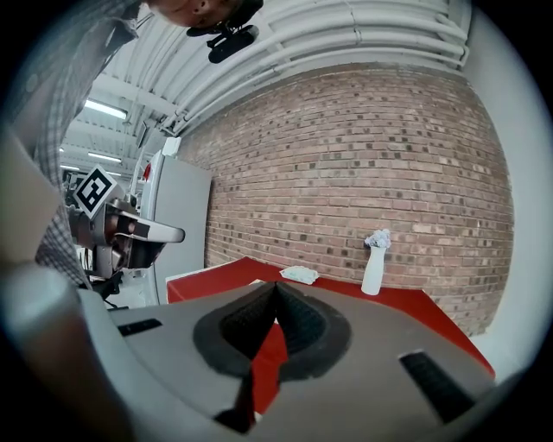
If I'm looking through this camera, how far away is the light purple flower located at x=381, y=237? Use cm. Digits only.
50.8

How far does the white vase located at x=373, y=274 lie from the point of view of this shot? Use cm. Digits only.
51.5

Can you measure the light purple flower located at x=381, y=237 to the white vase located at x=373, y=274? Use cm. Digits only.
18.3

